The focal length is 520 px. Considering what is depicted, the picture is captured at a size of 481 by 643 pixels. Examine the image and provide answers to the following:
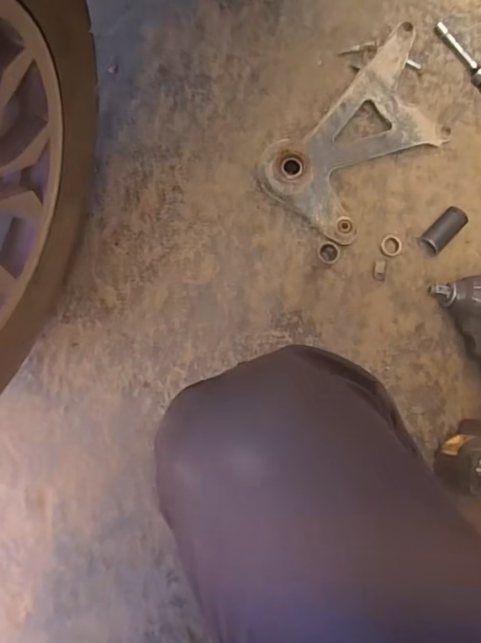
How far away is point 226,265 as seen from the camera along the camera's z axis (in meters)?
0.611

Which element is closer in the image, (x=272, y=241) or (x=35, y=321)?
(x=35, y=321)

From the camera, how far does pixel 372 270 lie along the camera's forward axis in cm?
63.0

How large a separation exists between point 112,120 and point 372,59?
0.329 m

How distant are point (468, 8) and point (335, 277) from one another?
42.3 centimetres

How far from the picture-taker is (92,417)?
22.72 inches

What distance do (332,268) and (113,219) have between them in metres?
0.262

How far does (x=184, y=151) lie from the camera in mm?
624

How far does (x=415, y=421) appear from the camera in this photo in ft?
2.012

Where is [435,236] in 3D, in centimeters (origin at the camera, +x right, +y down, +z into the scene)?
(23.4, -10.1, 62.2)

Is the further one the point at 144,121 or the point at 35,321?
the point at 144,121

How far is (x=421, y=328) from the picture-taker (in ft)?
2.068

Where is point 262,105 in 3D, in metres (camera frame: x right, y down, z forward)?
(0.028, -0.266, 0.645)

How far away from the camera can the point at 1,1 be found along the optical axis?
33.0 cm

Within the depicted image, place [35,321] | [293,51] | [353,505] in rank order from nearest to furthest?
[353,505] < [35,321] < [293,51]

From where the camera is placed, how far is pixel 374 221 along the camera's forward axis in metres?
0.639

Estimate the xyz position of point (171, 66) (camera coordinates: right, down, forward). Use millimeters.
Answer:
(-84, -308, 633)

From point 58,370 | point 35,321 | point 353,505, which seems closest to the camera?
point 353,505

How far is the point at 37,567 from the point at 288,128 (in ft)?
1.894

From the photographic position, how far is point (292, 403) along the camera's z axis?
0.994ft

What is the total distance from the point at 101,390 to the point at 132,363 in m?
0.045

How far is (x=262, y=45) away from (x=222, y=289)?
1.029 ft
